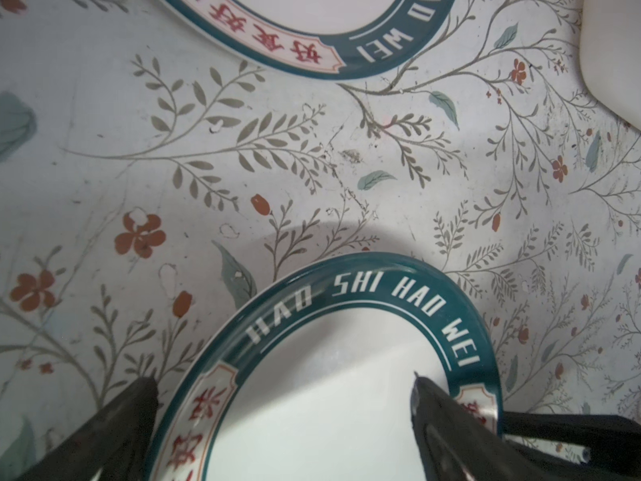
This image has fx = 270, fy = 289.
The white well located at <283, 381> sits 23 mm from the gripper's fingertips.
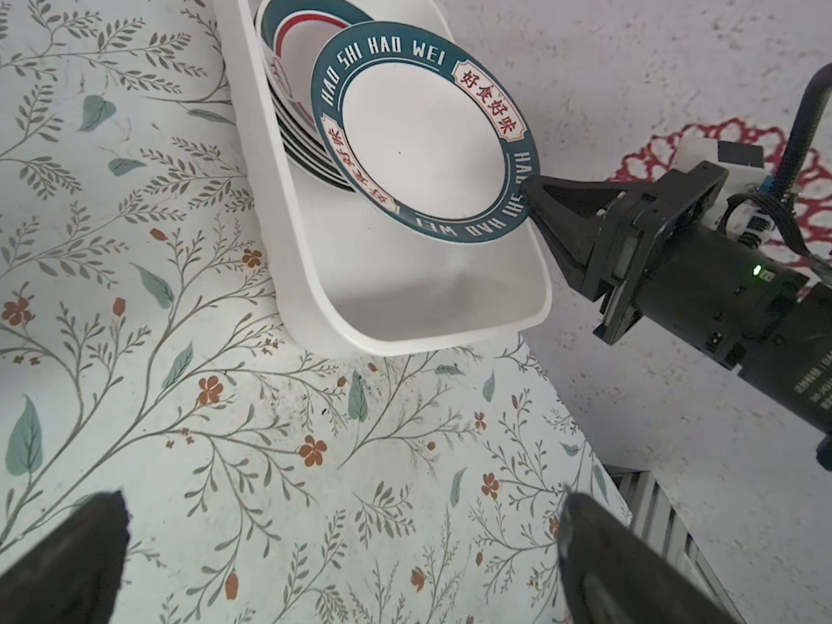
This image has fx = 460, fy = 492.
The white plastic bin located at <290, 247> sits 189 mm from the gripper's fingertips.
